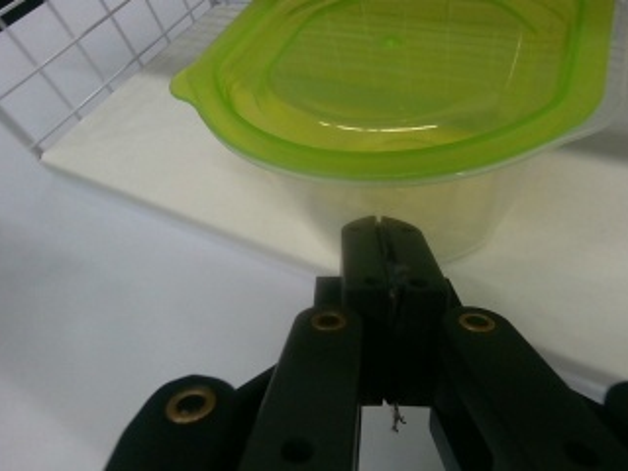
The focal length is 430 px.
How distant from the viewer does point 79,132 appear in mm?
230

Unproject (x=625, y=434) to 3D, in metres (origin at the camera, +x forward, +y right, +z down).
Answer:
(0.053, 0.041, 0.026)

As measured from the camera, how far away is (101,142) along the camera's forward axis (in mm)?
220

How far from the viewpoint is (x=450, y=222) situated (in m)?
0.13

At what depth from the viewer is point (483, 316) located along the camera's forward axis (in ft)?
0.24

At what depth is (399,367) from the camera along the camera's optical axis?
7.9 cm

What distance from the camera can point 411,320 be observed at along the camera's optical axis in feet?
0.25

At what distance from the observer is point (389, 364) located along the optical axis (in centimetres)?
7.9

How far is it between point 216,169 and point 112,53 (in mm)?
184

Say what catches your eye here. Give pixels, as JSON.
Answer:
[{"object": "lime-green lid", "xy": [401, 67]}]

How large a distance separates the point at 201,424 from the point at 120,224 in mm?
167

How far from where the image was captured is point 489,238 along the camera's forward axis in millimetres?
135

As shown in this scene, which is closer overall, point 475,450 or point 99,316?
point 475,450

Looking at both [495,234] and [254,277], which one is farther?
[254,277]

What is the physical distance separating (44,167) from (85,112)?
1.77 inches

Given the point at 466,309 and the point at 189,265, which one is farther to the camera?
the point at 189,265

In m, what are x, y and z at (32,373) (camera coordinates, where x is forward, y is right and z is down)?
(0.165, -0.106, 0.052)
